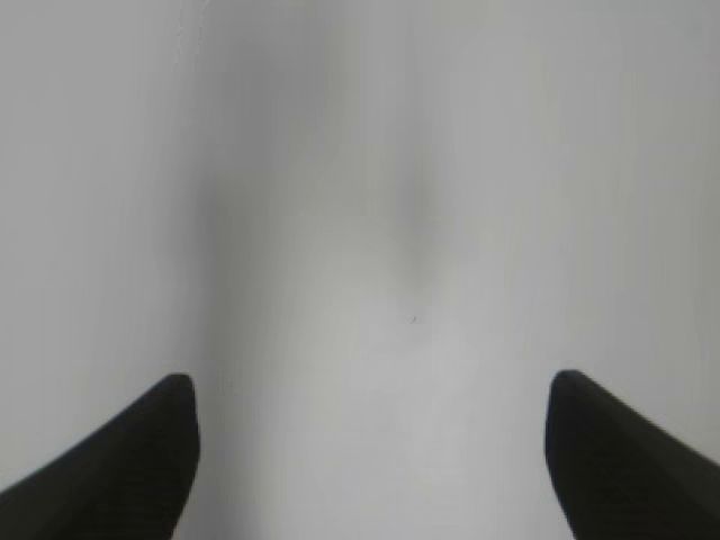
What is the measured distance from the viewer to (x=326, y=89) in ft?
0.867

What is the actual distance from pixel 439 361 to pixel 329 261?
0.227 ft

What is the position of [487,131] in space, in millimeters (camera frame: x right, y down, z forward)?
(57, -56, 253)

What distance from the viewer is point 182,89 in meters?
0.276

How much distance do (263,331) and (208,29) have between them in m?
0.151

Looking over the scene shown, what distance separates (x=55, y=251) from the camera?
0.926 ft

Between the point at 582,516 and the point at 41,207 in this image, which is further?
the point at 41,207

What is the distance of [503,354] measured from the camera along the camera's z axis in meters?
0.252

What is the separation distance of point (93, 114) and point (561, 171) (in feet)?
0.760

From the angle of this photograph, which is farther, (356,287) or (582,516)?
(356,287)

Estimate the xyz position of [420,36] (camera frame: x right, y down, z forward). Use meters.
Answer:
(0.026, -0.102, 0.259)

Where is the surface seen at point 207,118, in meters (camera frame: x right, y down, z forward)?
(-0.077, -0.067, 0.273)

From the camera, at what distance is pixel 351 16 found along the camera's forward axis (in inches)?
10.42

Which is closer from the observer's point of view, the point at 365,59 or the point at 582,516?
the point at 582,516

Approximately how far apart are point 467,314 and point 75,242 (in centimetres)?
19.8

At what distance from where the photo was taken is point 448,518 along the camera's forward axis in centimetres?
25.0

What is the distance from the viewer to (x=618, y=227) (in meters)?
0.249

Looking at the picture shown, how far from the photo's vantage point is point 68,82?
286mm

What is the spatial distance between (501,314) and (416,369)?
4.6 centimetres

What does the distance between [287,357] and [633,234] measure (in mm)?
167

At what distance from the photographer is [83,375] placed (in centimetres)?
27.7
